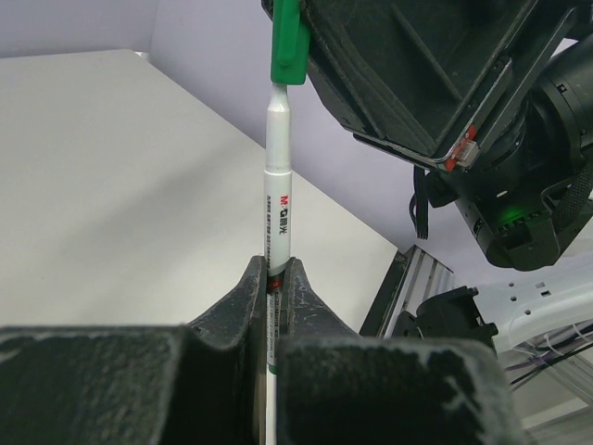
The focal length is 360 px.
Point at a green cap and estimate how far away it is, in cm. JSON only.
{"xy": [291, 36], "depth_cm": 10.6}
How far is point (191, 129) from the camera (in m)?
0.673
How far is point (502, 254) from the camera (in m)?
0.255
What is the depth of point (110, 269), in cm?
41.4
